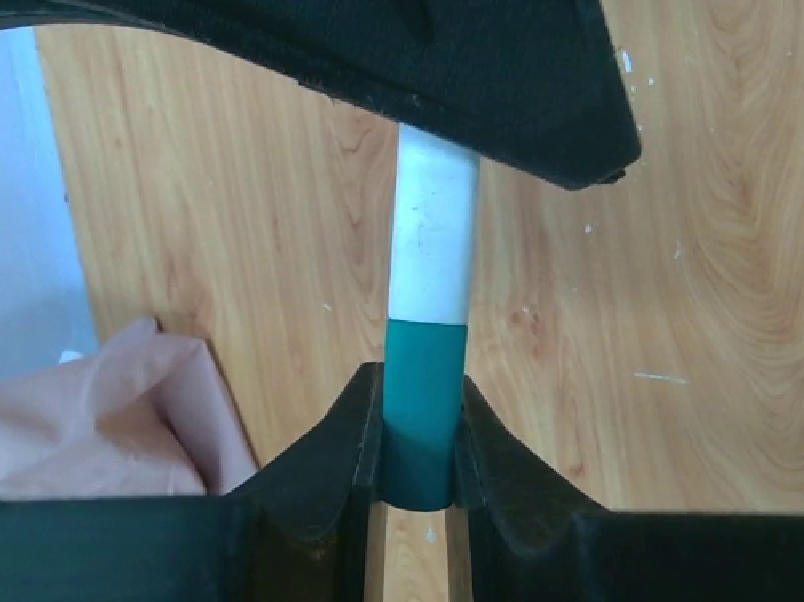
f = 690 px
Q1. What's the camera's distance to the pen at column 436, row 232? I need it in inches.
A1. Close to 4 in.

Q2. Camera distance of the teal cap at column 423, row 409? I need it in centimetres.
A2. Depth: 11 cm.

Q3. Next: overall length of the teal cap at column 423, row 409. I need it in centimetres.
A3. Roughly 3 cm at its longest.

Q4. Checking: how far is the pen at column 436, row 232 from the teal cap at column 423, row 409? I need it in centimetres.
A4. Approximately 3 cm.

